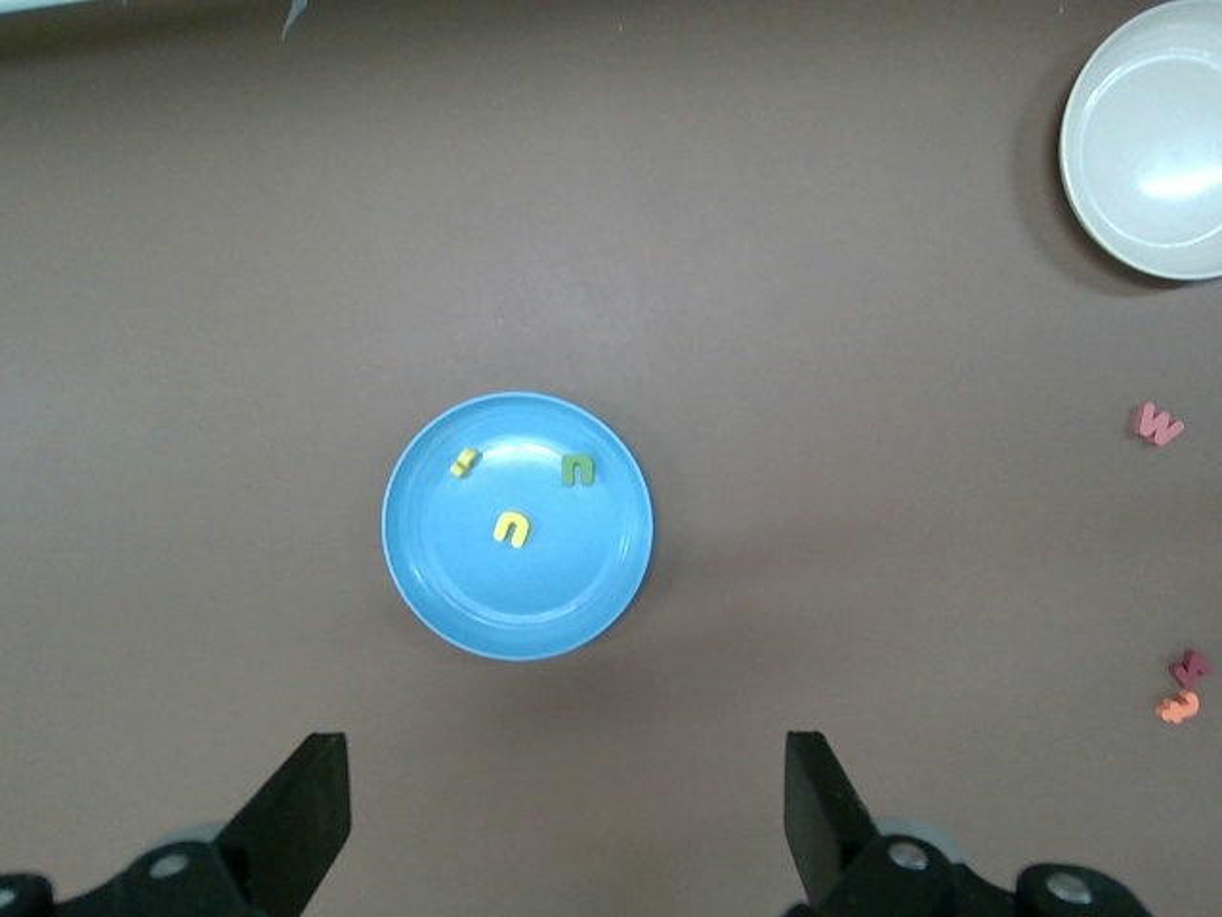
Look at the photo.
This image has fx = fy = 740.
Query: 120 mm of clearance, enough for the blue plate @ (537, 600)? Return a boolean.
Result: False
